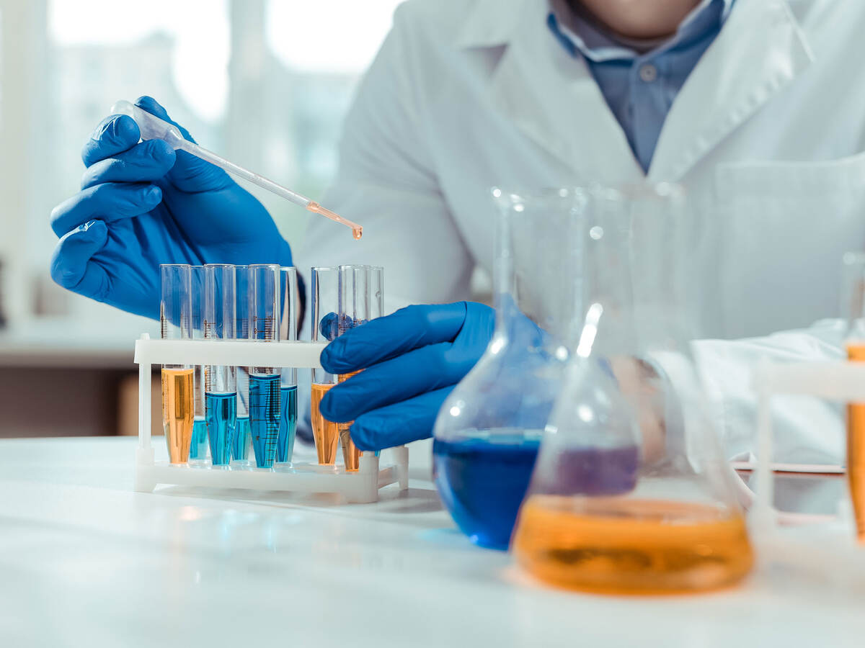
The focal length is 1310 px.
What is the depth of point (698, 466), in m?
0.485
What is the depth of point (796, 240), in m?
0.957
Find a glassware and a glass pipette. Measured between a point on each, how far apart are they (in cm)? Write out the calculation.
Glassware: at (634, 426), depth: about 48.2 cm
Glass pipette: at (190, 147), depth: about 70.7 cm
Difference in the image plane: about 24.4 cm
Depth difference = 70.7 - 48.2 = 22.5 cm
Total distance = sqrt(difference in the image plane^2 + depth difference^2) = sqrt(24.4^2 + 22.5^2) = 33.2 cm
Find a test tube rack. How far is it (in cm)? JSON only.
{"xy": [248, 474], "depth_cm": 62.0}
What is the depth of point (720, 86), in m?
0.917
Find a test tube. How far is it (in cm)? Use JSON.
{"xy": [347, 322], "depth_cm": 63.0}
